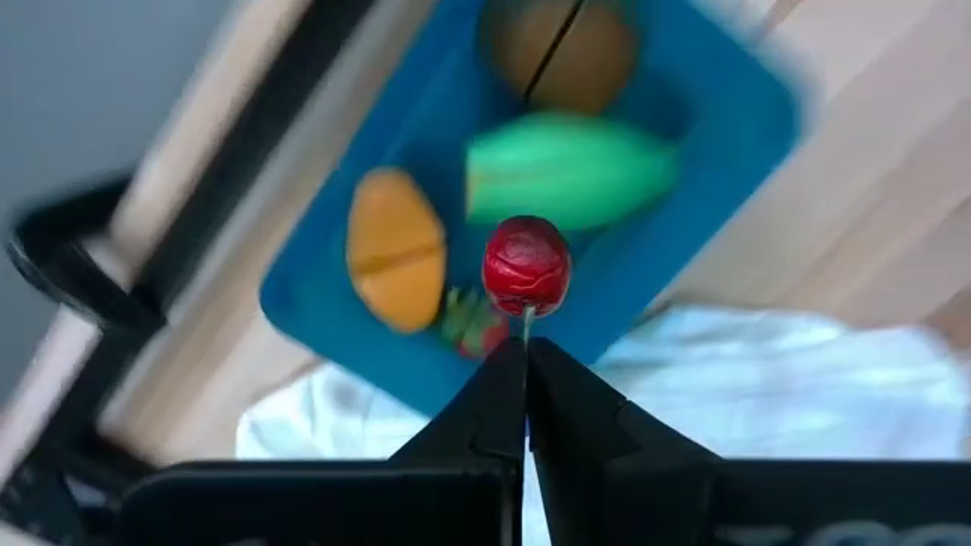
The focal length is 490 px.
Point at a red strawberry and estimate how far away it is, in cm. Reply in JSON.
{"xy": [474, 325], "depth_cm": 24.0}
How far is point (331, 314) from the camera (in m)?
0.211
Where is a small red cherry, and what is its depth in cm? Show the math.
Pixel: (527, 264)
Edge pixels: (497, 227), (556, 309)
Size in the image = √((556 - 497)² + (309 - 227)²) = 101 px
Real size ≈ 2.3 cm
Distance = focal length × real size / size in the image = 490 × 2.3 / 101 = 11.2 cm
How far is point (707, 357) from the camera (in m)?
0.248
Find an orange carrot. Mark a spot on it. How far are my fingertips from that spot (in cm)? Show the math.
Where the fingertips would meet: pixel (534, 363), depth ≈ 11.0 cm
Orange carrot: pixel (396, 246), depth ≈ 21.5 cm
Ahead = object depth - fingertip depth = 21.5 - 11.0 = 10.5 cm
Right of the fingertips ≈ -5.0 cm
Down from the fingertips ≈ -3.3 cm
Distance = √(ahead² + right² + down²) = √(10.5² + (-5.0)² + (-3.3)²) = 12.1 cm
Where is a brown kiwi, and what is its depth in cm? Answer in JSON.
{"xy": [560, 53], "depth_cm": 17.7}
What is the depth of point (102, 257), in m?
0.243
